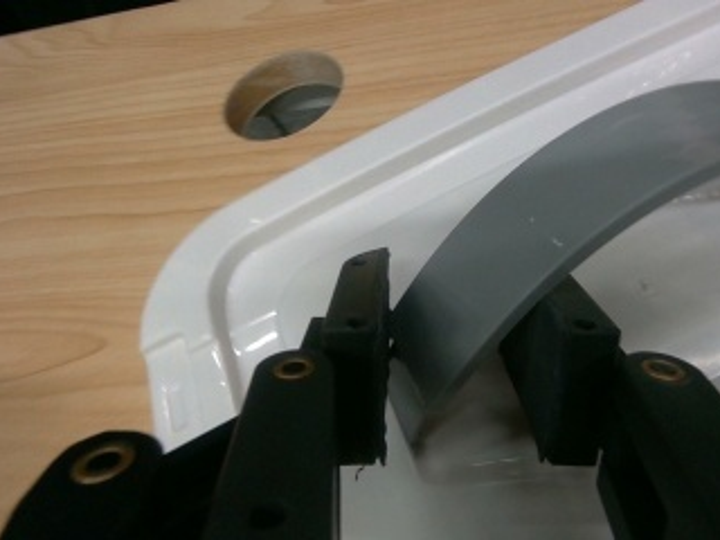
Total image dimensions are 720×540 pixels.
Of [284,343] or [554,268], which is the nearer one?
[554,268]

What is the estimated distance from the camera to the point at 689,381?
0.063 metres

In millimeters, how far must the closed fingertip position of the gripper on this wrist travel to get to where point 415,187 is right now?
52

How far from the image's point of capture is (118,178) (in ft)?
0.645

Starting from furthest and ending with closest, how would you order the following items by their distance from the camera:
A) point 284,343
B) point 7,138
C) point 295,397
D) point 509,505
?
point 7,138 → point 284,343 → point 509,505 → point 295,397

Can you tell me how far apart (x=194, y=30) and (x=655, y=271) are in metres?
0.228

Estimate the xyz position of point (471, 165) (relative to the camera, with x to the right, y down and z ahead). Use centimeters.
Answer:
(3.5, -3.3, 15.1)

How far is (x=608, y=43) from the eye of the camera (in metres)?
0.159

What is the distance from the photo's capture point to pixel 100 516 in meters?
0.054

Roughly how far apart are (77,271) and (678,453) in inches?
7.23

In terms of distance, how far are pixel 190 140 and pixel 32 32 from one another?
0.544 feet

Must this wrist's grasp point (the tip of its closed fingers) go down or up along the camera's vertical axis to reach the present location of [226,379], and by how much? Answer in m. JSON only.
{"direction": "down", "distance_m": 0.023}

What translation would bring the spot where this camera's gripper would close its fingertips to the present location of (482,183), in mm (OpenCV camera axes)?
(19, -33, 35)

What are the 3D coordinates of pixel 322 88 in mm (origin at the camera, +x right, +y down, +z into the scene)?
(-15, -77, 210)

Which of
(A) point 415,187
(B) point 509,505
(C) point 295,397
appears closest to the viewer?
(C) point 295,397

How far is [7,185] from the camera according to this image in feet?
0.704

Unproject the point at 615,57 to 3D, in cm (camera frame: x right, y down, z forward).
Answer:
(8.5, -7.1, 15.5)

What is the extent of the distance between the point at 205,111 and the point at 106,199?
5.1 cm

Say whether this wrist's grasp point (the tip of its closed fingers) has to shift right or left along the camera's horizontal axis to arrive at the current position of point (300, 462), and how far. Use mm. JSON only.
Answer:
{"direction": "left", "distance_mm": 24}

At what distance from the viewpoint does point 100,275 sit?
172 mm

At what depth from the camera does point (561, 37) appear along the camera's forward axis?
0.551ft

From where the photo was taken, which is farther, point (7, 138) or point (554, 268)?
point (7, 138)

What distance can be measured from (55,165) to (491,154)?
17.9 centimetres

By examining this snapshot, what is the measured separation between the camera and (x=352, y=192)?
0.519 feet

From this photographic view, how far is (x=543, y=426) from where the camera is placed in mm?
76

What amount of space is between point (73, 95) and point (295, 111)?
111 millimetres

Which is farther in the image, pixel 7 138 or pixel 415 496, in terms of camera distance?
pixel 7 138
